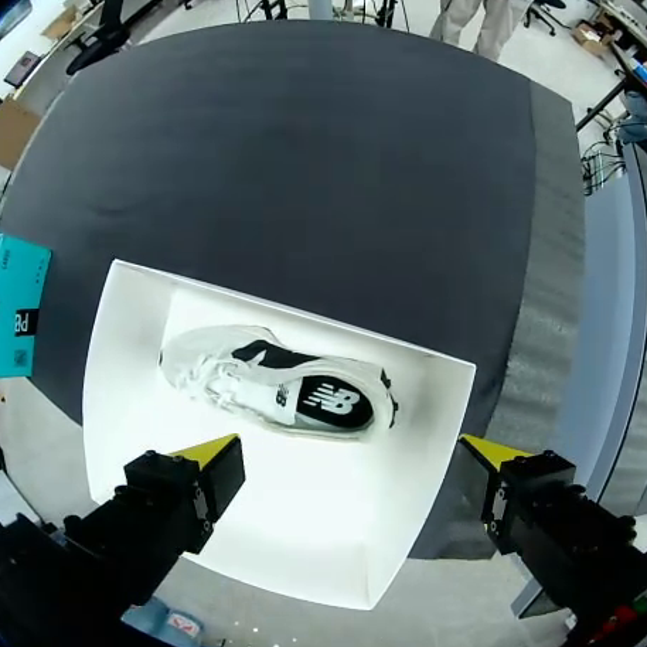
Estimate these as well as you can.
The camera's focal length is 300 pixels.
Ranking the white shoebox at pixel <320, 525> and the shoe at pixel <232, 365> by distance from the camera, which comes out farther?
the white shoebox
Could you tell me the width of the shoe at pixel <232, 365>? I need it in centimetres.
about 7.7 centimetres
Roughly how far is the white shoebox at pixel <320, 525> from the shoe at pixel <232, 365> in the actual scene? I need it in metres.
about 0.268 metres
